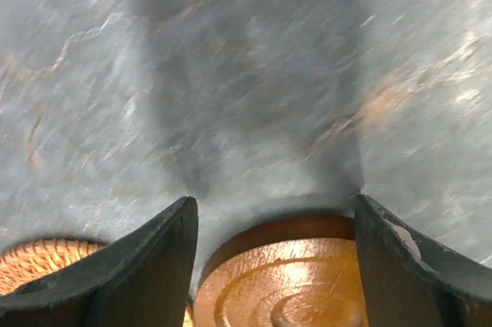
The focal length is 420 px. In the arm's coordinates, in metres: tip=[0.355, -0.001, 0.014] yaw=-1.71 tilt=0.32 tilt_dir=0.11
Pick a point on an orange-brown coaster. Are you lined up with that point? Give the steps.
Orange-brown coaster: at (280, 313)
Spot straight below the gripper: (275, 197)
Gap right in the picture ≈ 0.001 m
Gap up in the picture ≈ -0.059 m
Picture right, in the arm's axes = (cos(yaw), sin(yaw)) = (cos(-1.71), sin(-1.71)) = (-0.139, -0.990)
Picture up, in the arm's axes = (-sin(yaw), cos(yaw)) = (0.990, -0.139)
Move = gap right × picture right + gap up × picture up = 0.001 × (-0.139, -0.990) + (-0.059) × (0.990, -0.139) = (-0.059, 0.007) m
Goal = tip + move = (0.355, -0.001) + (-0.059, 0.007) = (0.296, 0.006) m
Distance to move = √((-0.059)² + 0.007²) = 0.059 m
Lined up (within 0.02 m)? 0.059 ≥ 0.02, so no
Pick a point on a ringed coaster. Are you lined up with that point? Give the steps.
Ringed coaster: at (39, 258)
Spot straight below the gripper: (275, 197)
Gap right in the picture ≈ -0.103 m
Gap up in the picture ≈ -0.038 m
Picture right, in the arm's axes = (cos(yaw), sin(yaw)) = (cos(-1.71), sin(-1.71)) = (-0.139, -0.990)
Picture up, in the arm's axes = (-sin(yaw), cos(yaw)) = (0.990, -0.139)
Move = gap right × picture right + gap up × picture up = -0.103 × (-0.139, -0.990) + (-0.038) × (0.990, -0.139) = (-0.023, 0.107) m
Goal = tip + move = (0.355, -0.001) + (-0.023, 0.107) = (0.332, 0.106) m
Distance to move = √((-0.023)² + 0.107²) = 0.109 m
Lined up (within 0.02 m)? 0.109 ≥ 0.02, so no
